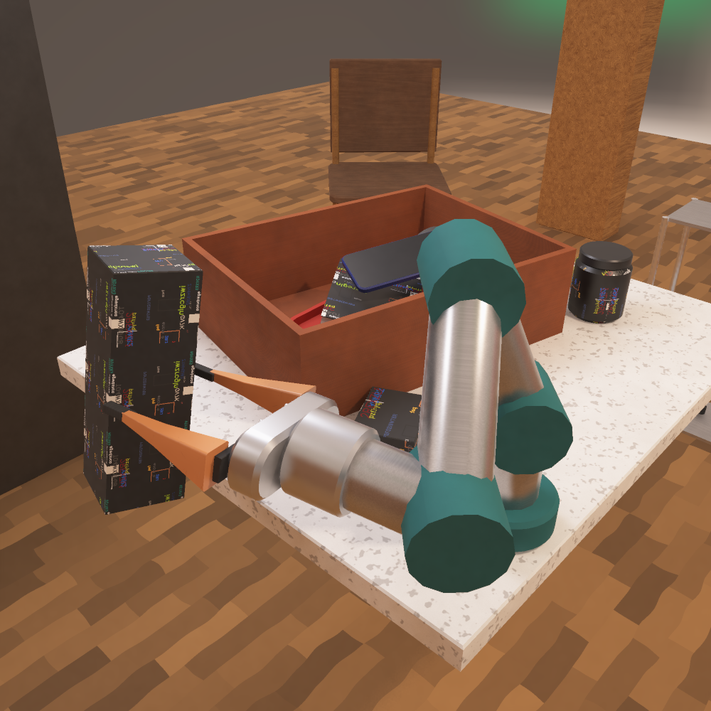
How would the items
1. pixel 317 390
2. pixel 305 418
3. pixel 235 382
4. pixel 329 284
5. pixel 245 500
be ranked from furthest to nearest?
pixel 329 284, pixel 317 390, pixel 245 500, pixel 235 382, pixel 305 418

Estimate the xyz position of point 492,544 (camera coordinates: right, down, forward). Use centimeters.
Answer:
(8.6, 11.8, 46.5)

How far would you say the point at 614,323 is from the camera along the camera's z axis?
1.011 metres

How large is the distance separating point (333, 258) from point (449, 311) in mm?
582

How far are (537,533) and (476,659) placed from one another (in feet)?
3.352

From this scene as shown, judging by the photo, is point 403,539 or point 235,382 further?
point 235,382

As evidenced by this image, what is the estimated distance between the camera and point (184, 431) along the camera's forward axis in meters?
0.523

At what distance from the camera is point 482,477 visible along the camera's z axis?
0.488 metres

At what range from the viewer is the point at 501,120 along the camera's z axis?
5445 millimetres

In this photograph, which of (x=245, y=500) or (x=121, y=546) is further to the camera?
(x=121, y=546)

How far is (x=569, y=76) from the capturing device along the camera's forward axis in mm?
3266

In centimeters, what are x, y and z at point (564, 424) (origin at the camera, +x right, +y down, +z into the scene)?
(16.5, 5.4, 58.5)

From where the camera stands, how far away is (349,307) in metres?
0.906

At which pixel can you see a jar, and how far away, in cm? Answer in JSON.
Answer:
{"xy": [600, 281], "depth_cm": 97.4}

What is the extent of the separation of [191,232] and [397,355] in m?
2.901

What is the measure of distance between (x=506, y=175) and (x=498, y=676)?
10.955 ft

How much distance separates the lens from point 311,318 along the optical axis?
39.56 inches

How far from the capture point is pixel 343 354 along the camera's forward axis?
2.562 feet
